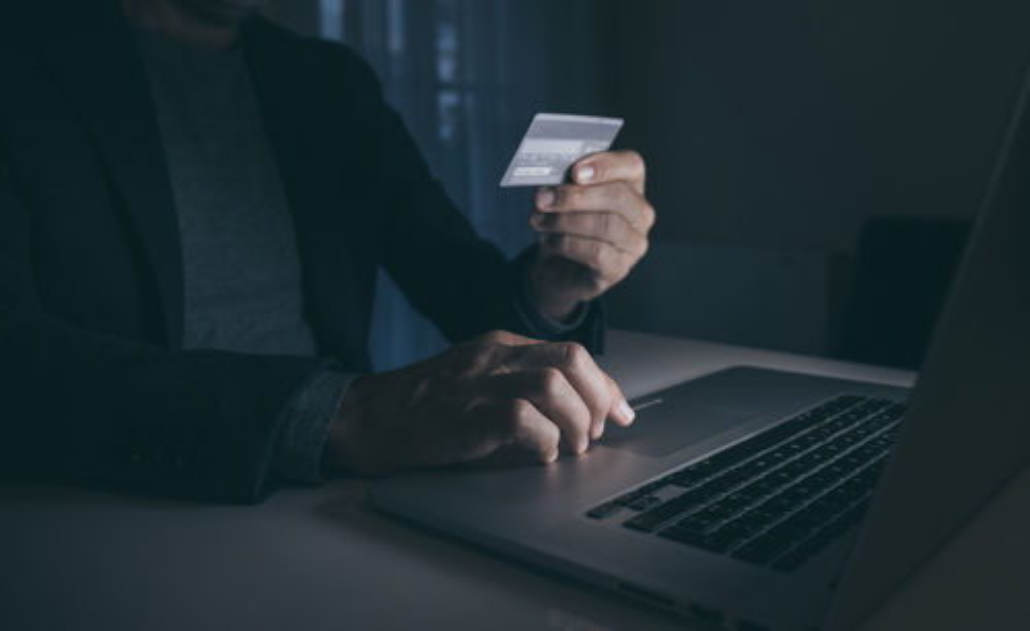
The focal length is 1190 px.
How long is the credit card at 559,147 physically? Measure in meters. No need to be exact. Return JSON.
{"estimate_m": 0.09}
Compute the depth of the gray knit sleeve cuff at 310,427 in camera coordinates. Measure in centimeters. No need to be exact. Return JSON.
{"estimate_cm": 68}
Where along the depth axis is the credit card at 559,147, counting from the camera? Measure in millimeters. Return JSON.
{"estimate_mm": 810}
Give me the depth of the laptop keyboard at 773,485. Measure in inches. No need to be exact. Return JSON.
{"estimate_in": 25}
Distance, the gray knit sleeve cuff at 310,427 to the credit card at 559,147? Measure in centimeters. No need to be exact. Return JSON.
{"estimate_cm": 27}
